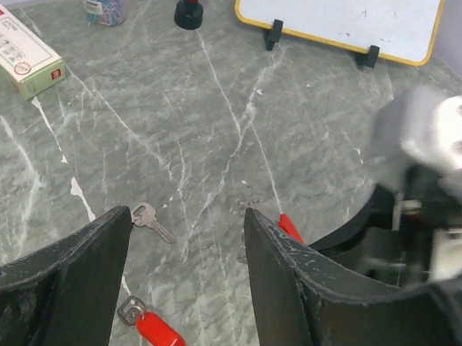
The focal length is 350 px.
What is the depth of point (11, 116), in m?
0.377
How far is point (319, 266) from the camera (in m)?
0.084
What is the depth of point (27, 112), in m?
0.383
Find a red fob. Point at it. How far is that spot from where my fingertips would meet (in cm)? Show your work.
Where the fingertips would meet: at (203, 218), depth ≈ 14.9 cm
Red fob: at (153, 328), depth ≈ 29.2 cm
Forward = object depth - fingertip depth = 29.2 - 14.9 = 14.3 cm
Right of the fingertips ≈ -4.1 cm
Down from the fingertips ≈ 11.2 cm
Straight-line distance = sqrt(forward^2 + right^2 + down^2) = sqrt(14.3^2 + (-4.1)^2 + 11.2^2) = 18.6 cm
